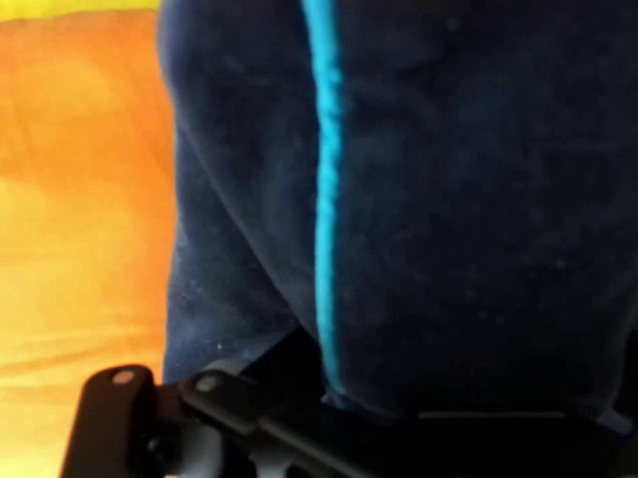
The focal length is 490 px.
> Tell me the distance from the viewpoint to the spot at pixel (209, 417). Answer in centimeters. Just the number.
9.7
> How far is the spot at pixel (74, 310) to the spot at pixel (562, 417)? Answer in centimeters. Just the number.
33.4
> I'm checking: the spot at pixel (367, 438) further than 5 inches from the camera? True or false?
false
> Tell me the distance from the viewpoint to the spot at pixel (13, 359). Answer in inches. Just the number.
13.7
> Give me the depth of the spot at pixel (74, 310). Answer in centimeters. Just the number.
34.7
